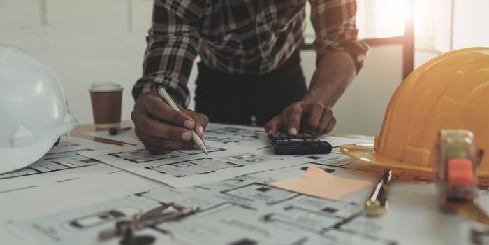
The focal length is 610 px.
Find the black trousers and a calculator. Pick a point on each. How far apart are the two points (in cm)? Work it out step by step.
Black trousers: pixel (249, 93), depth ≈ 160.6 cm
Calculator: pixel (298, 144), depth ≈ 102.6 cm
Gap in the image plane ≈ 13.7 cm
Depth gap = 160.6 − 102.6 = 58.0 cm
Straight-line distance = √(gap in the image plane² + depth gap²) = √(13.7² + 58.0²) = 59.6 cm
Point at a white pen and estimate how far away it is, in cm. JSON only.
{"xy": [177, 109], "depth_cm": 103.5}
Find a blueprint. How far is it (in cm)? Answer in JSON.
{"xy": [193, 162], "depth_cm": 96.0}
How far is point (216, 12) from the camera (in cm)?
142.0
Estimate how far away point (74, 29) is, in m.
2.117
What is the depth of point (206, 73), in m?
1.660
